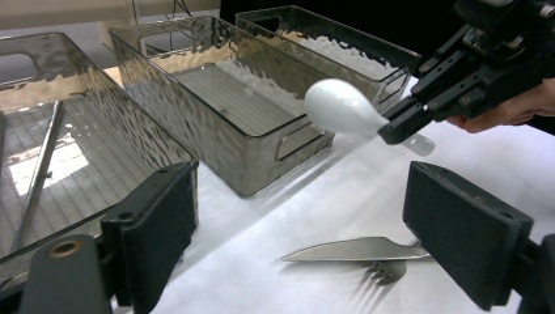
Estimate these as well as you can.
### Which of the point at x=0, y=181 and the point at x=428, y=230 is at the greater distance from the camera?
point at x=0, y=181

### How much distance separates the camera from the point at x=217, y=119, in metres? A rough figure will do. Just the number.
0.24

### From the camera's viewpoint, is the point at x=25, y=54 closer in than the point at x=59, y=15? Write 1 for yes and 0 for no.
1

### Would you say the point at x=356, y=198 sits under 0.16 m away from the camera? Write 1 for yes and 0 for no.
0

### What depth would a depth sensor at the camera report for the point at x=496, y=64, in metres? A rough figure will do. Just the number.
0.20

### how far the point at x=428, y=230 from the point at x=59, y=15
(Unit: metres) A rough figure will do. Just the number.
1.52

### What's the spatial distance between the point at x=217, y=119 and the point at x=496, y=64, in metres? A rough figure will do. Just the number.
0.21

